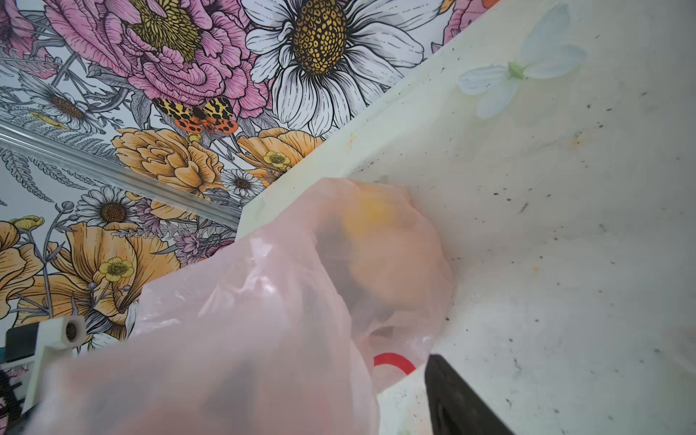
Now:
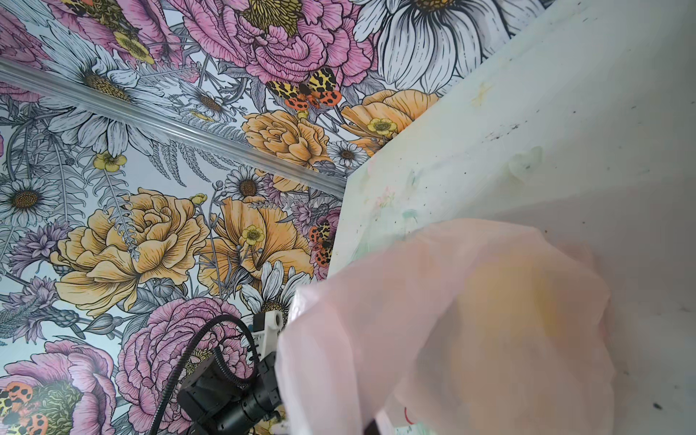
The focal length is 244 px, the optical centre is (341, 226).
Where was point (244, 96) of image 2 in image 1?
[121, 107]
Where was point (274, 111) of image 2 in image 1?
[160, 130]
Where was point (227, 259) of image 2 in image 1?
[71, 302]
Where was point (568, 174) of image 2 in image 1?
[399, 192]
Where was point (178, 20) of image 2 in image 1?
[37, 8]
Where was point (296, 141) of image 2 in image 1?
[184, 165]
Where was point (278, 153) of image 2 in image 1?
[160, 177]
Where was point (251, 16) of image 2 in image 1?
[142, 31]
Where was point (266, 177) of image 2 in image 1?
[142, 202]
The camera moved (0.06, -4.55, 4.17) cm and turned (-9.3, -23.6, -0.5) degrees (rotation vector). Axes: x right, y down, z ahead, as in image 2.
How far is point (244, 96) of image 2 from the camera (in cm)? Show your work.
In image 1: (121, 107)
Lens distortion: small, but non-square pixels can throw off triangulation
Depth by eye: about 54.4 cm
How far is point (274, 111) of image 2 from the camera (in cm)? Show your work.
In image 1: (160, 130)
Lens distortion: small, but non-square pixels can throw off triangulation
Depth by eye: about 57.2 cm
